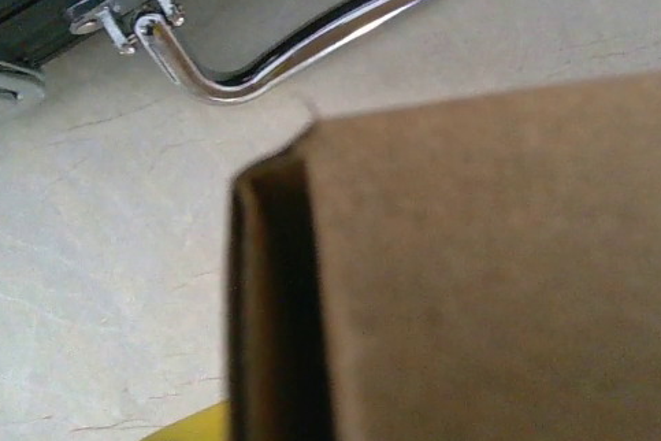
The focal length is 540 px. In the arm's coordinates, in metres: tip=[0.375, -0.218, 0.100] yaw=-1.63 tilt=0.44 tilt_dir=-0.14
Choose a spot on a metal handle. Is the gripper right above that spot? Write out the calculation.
Metal handle: at (382, 3)
Where the gripper would land: (347, 291)
Error right in the picture ≈ 0.010 m
Error up in the picture ≈ 0.087 m
Picture right, in the arm's axes = (cos(yaw), sin(yaw)) = (cos(-1.63), sin(-1.63)) = (-0.059, -0.998)
Picture up, in the arm's axes = (-sin(yaw), cos(yaw)) = (0.998, -0.059)
Move = error right × picture right + error up × picture up = 0.010 × (-0.059, -0.998) + 0.087 × (0.998, -0.059) = (0.086, -0.015) m
Goal = tip + move = (0.375, -0.218) + (0.086, -0.015) = (0.461, -0.233) m
Length of the move = √(0.086² + (-0.015)²) = 0.087 m
Lined up (within 0.02 m)? 0.087 ≥ 0.02, so no
